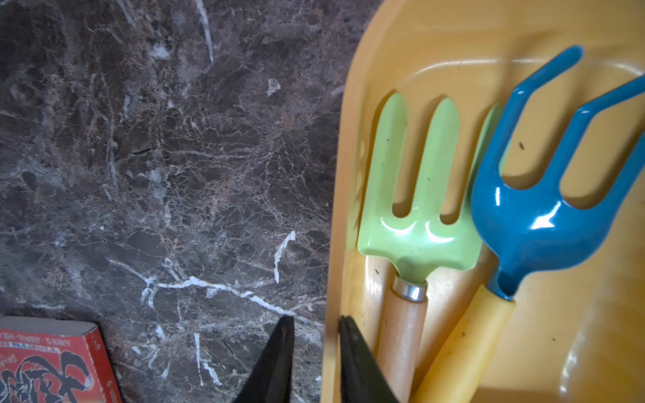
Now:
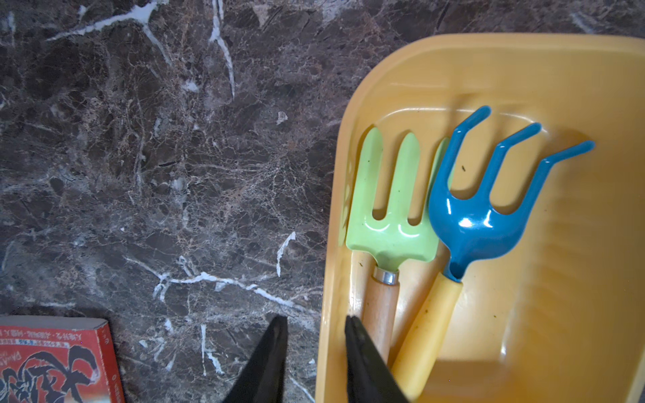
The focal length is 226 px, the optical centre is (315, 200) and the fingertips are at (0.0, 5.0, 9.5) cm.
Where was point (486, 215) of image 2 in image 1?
[553, 210]
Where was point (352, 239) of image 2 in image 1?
[366, 241]
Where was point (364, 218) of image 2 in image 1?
[382, 215]
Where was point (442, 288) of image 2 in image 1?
[487, 306]
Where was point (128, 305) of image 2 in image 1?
[117, 310]
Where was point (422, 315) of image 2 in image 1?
[457, 337]
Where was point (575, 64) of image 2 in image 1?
out of view
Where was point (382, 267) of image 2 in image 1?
[404, 278]
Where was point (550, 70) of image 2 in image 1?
out of view
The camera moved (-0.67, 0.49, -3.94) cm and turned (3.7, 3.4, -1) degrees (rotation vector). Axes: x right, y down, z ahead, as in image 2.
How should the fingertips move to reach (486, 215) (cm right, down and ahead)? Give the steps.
Match in image 1: (553, 210)
Lens distortion: small
Without the rotation = (553, 210) rotated by (-3.7, -3.4, 1) degrees = (527, 228)
Shift in x = 527 - 486 = 41 px
Pixels from centre = 527 - 315 = 212 px
Depth = (focal length * move right - pixels from centre * move ahead) / shift = (226 * (-0.67) - 212 * (-3.94)) / 41 = (-151.42 - (-835.28)) / 41 = 683.86 / 41 = 16.7 cm
Right of the camera = (x - centre x) * depth / focal length = (486 - 315) * 16.7 / 226 = 12.6 cm
Down from the camera = (y - centre y) * depth / focal length = (215 - 200) * 16.7 / 226 = 1.1 cm
Offset = (right, down, depth) - fingertips = (12.6, 1.1, 16.7) - (0.0, 5.0, 9.5) = (12.6, -3.9, 7.2) cm
Between the fingers? no
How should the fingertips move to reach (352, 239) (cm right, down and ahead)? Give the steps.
Match in image 1: (366, 241)
Lens distortion: small, but non-square pixels can throw off triangulation
Estimated depth: about 17.9 cm
Right of the camera: about 3.0 cm
Down from the camera: about 2.8 cm
Offset = (right, down, depth) - fingertips = (3.0, 2.8, 17.9) - (0.0, 5.0, 9.5) = (3.0, -2.2, 8.4) cm
Between the fingers? no
